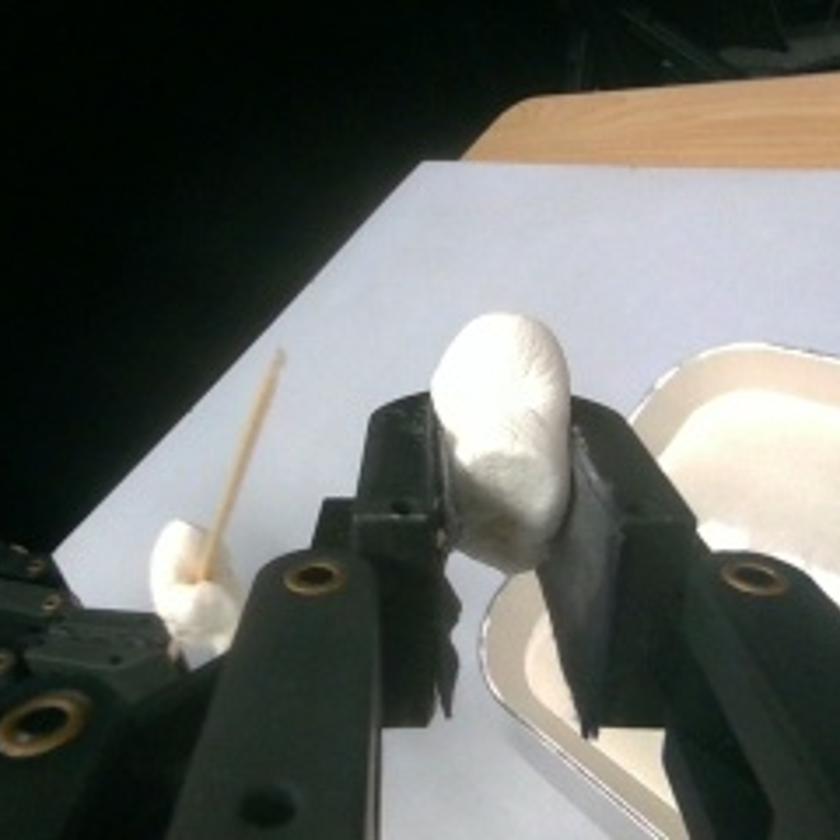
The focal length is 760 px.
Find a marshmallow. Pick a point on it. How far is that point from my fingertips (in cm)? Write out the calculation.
Where the fingertips would meet: pixel (475, 464), depth ≈ 11.2 cm
Marshmallow: pixel (502, 376), depth ≈ 10.1 cm
Ahead = object depth - fingertip depth = 10.1 - 11.2 = -1.1 cm
Right of the fingertips ≈ 0.3 cm
Down from the fingertips ≈ -1.2 cm
Total distance = sqrt(ahead^2 + right^2 + down^2) = sqrt((-1.1)^2 + 0.3^2 + (-1.2)^2) = 1.7 cm
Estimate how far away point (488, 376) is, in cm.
10.2
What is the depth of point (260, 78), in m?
1.036
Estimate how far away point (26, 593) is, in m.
0.216
